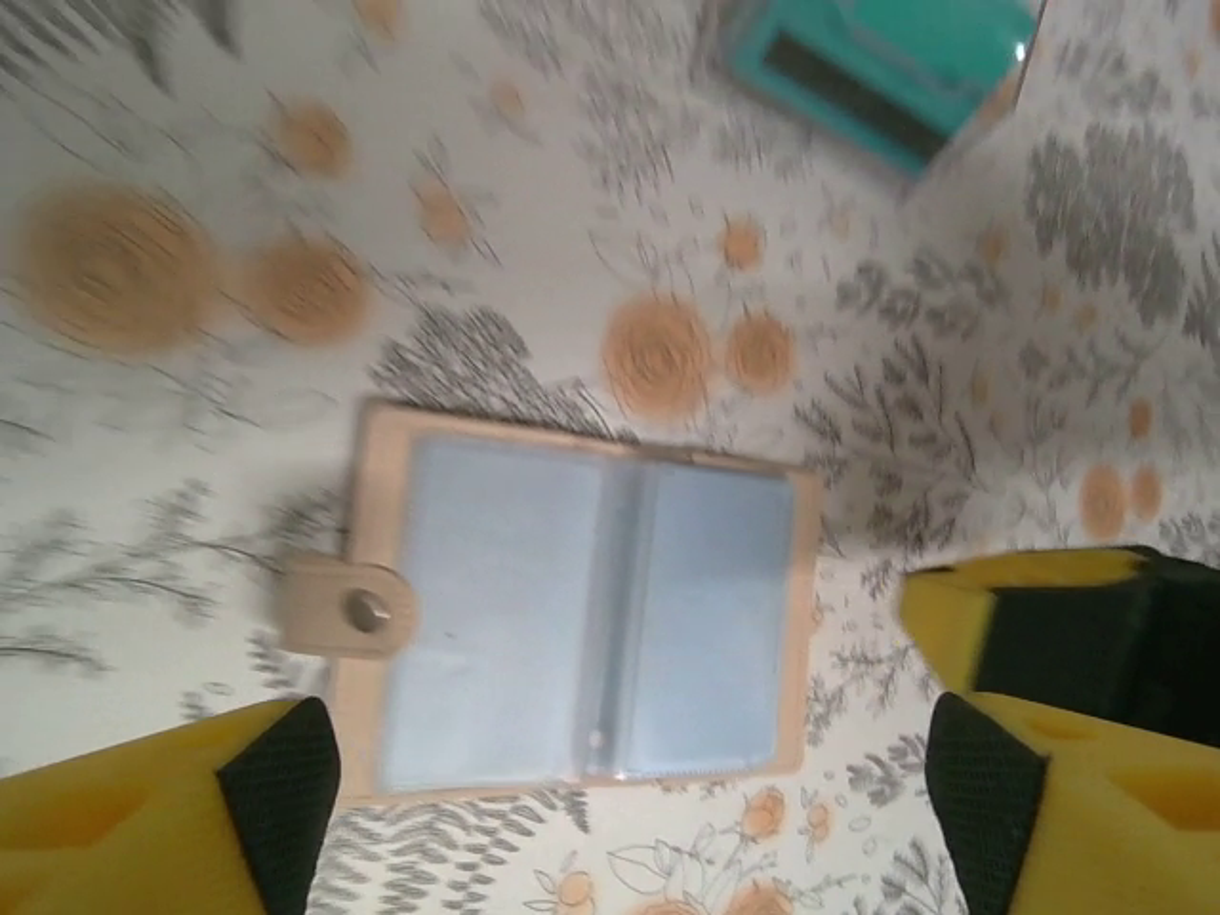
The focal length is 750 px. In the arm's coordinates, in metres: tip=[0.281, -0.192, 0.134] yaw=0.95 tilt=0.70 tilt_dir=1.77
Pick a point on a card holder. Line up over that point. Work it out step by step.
Card holder: at (595, 620)
Spot straight below the gripper: (407, 606)
Gap right in the picture ≈ 0.055 m
Gap up in the picture ≈ -0.008 m
Picture right, in the arm's axes = (cos(yaw), sin(yaw)) = (cos(0.95), sin(0.95)) = (0.582, 0.813)
Picture up, in the arm's axes = (-sin(yaw), cos(yaw)) = (-0.813, 0.582)
Move = gap right * picture right + gap up * picture up = 0.055 * (0.582, 0.813) + (-0.008) * (-0.813, 0.582) = (0.039, 0.040) m
New position = tip + move = (0.281, -0.192) + (0.039, 0.040) = (0.320, -0.152) m
Length of the move = sqrt(0.039^2 + 0.040^2) = 0.056 m
Lined up before moving (within 0.02 m)? 0.056 >= 0.02, so no
